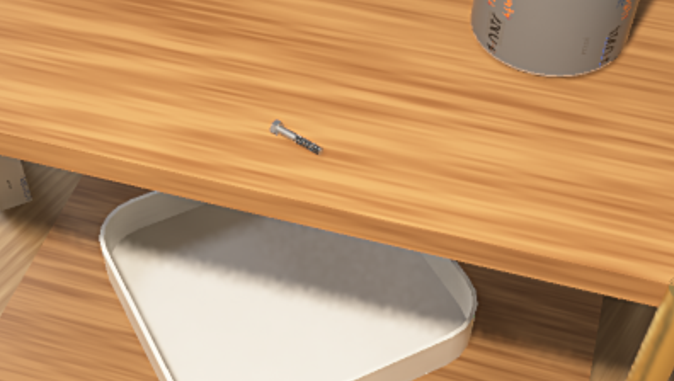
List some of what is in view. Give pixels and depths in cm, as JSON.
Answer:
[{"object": "tray", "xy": [276, 315], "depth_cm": 74.7}]

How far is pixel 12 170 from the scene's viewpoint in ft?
2.642

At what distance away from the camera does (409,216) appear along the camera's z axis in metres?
0.450

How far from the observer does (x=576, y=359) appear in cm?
73.2

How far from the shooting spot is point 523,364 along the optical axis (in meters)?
0.729

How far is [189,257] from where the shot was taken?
0.779 meters

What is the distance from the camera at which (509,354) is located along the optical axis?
73.4 centimetres

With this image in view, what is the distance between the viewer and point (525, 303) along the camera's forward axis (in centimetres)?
76.3
